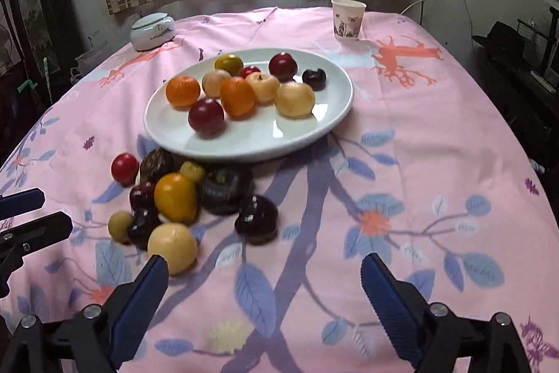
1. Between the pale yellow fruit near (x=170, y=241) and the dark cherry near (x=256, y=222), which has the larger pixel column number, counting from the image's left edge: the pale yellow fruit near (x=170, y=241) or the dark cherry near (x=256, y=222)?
The dark cherry
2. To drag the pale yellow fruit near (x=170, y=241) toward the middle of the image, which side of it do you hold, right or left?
Right
